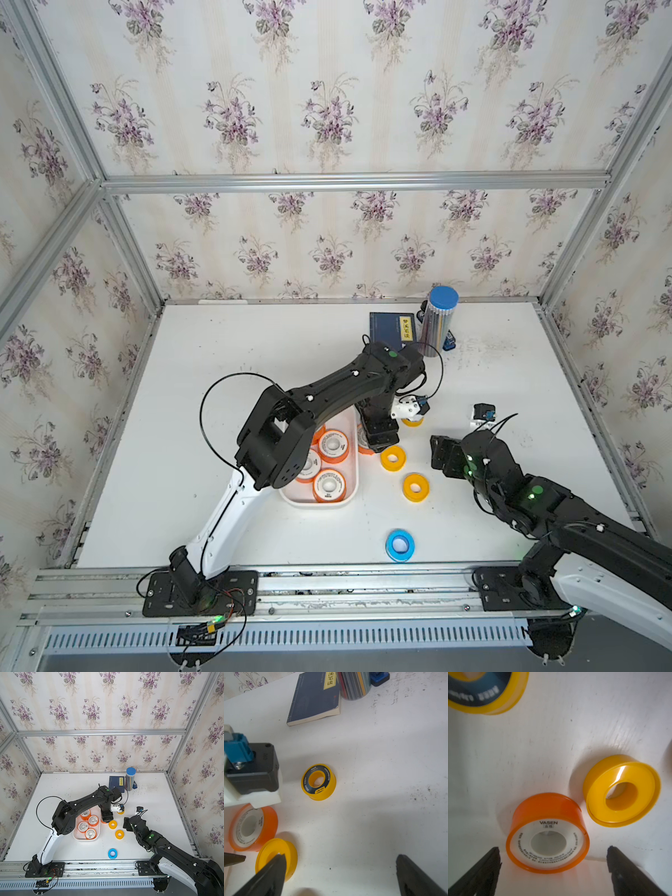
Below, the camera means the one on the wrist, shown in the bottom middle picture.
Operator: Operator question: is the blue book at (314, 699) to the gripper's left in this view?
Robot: Yes.
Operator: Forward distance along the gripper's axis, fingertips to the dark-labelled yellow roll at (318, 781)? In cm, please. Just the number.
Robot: 14.2
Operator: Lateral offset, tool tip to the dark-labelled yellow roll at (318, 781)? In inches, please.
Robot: 1.3 to the left
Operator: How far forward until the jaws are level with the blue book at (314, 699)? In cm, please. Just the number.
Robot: 30.4
